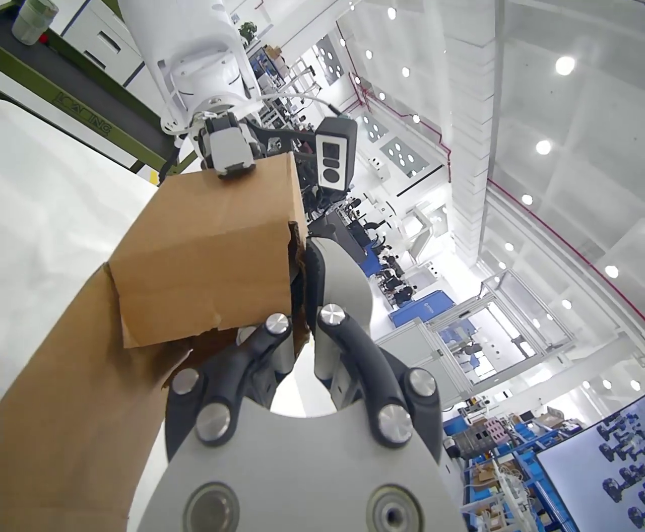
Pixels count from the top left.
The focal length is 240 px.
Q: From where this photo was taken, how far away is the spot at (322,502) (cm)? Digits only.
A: 4.6
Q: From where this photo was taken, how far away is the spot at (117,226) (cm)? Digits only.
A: 38.6
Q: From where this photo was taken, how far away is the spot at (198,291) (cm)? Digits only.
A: 10.6
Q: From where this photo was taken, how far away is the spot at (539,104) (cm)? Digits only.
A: 300.9
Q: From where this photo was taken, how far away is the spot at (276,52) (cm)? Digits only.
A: 457.6
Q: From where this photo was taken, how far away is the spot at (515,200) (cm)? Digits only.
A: 444.0
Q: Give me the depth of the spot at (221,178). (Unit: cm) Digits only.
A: 13.8
